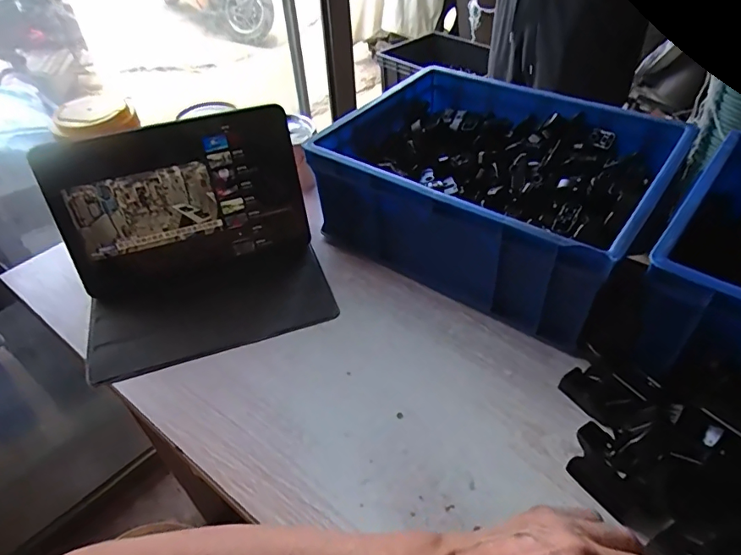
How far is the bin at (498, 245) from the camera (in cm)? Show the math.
Endpoints: (330, 125), (622, 258)
Real size ≈ 36.9 cm
Size in pixels = √((622 − 330)² + (258 − 125)²) = 321 px
Focal length ≈ 490 px
Distance from the camera = focal length × real size ÷ size in pixels = 490 × 36.9 ÷ 321 = 56.3 cm
